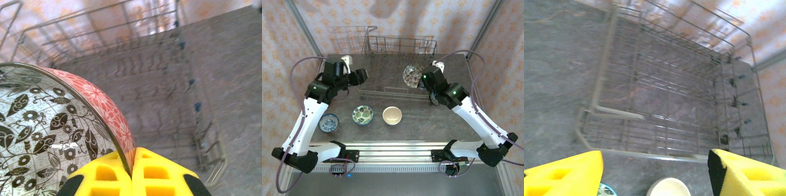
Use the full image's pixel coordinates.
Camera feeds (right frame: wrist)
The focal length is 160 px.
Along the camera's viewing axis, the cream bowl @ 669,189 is 39 cm out.
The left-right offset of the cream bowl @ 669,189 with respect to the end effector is 4 cm right.
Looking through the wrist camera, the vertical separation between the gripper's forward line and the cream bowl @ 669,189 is 30 cm down.
